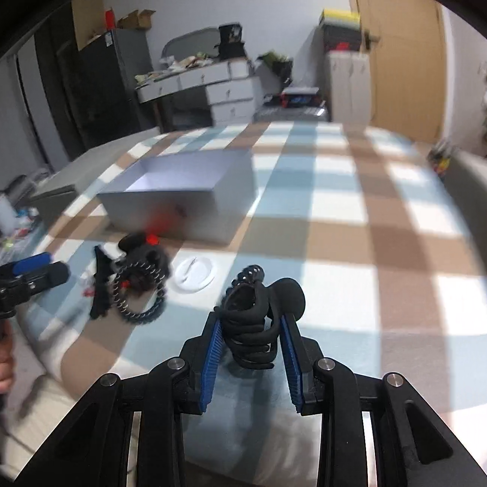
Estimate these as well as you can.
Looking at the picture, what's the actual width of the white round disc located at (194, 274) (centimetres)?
4.3 cm
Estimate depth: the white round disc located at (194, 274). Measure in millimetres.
205 mm
